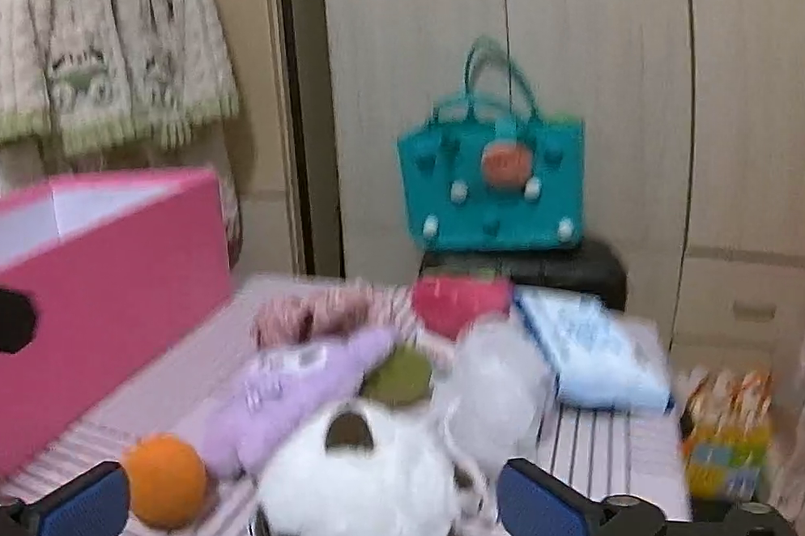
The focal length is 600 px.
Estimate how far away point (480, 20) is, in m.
0.938
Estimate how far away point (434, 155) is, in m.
0.908
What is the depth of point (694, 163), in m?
0.896
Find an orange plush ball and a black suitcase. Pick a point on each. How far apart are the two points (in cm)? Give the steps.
Orange plush ball: pixel (166, 474), depth ~ 25.1 cm
Black suitcase: pixel (594, 270), depth ~ 86.7 cm
Difference in the image plane ~ 52.5 cm
Depth difference = 86.7 - 25.1 = 61.6 cm
Straight-line distance = sqrt(difference in the image plane**2 + depth difference**2) = sqrt(52.5**2 + 61.6**2) = 80.9 cm
